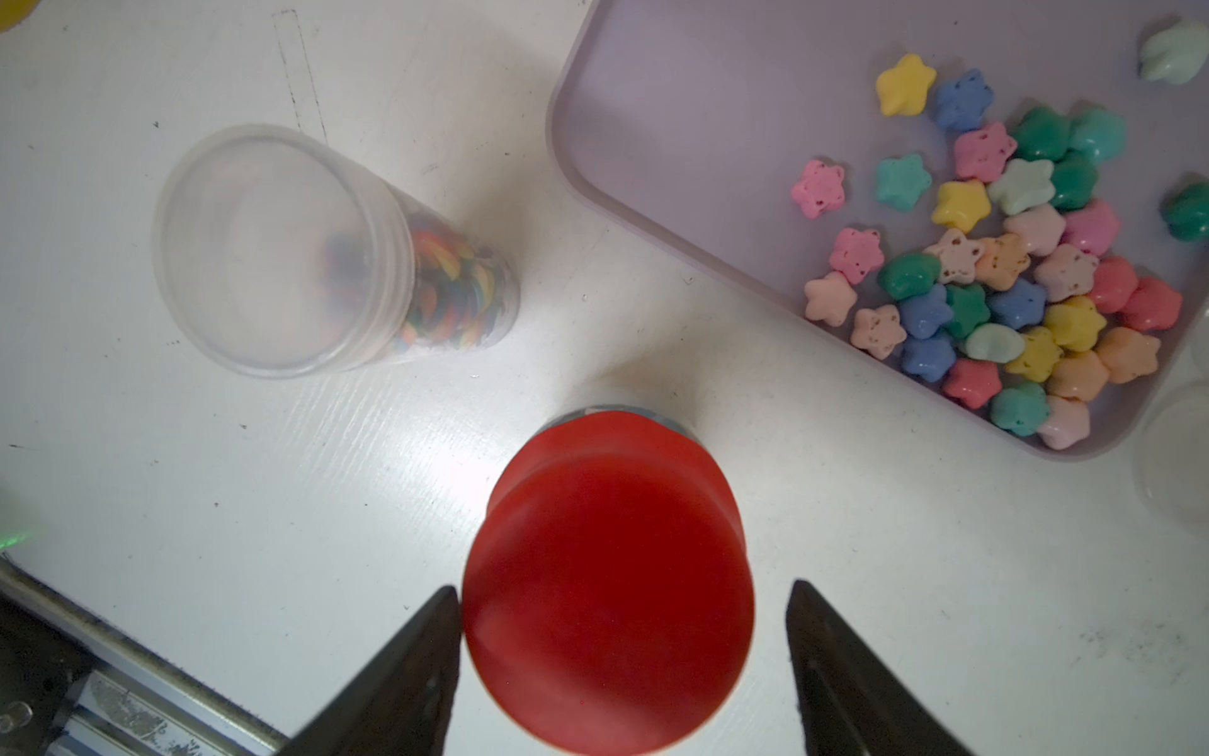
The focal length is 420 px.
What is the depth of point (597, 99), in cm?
20.6
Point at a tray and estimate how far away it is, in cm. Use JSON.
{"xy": [703, 92], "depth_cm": 20.4}
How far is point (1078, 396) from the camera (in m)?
0.20
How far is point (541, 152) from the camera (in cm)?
21.0
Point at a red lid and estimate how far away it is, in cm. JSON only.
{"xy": [611, 600], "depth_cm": 9.0}
